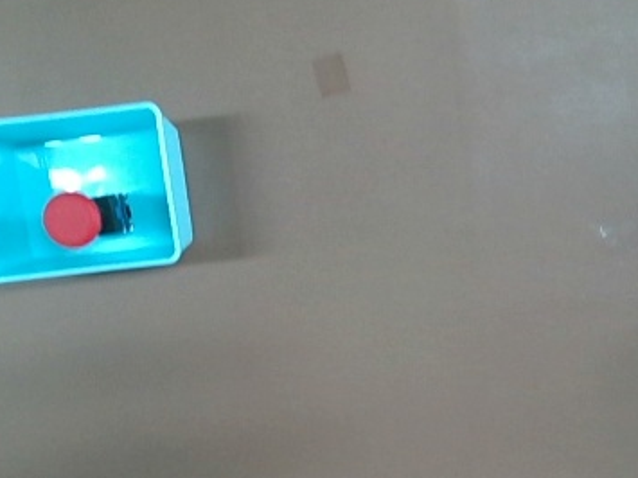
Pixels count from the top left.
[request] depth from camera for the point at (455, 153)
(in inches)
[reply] Roughly 21.3 in
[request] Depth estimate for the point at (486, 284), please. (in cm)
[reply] Roughly 54.5 cm
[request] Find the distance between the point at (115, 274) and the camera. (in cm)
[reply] Roughly 56.1 cm
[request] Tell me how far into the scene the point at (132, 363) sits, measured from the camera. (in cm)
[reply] Roughly 56.4 cm
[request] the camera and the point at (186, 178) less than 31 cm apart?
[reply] No
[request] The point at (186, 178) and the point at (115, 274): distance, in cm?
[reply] Roughly 9.4 cm
